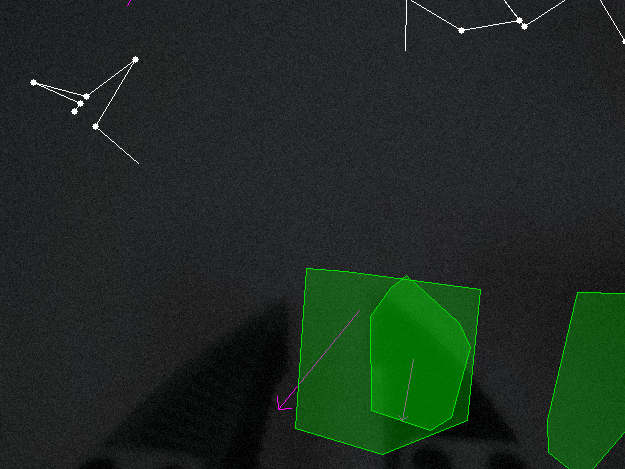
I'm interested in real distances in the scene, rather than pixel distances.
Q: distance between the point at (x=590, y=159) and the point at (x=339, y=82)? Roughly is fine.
5 inches
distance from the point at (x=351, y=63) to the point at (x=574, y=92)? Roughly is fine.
4 inches
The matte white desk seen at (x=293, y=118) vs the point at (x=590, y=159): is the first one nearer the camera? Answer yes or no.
No
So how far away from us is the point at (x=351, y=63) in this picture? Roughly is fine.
9 inches
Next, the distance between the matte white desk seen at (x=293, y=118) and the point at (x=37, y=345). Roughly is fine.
7 inches
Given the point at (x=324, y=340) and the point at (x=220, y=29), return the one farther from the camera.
The point at (x=220, y=29)
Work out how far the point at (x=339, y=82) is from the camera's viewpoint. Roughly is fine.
9 inches
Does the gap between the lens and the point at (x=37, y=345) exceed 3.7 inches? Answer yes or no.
Yes
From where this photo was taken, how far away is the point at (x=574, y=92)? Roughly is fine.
7 inches
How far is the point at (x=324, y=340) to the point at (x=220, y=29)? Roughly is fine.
8 inches
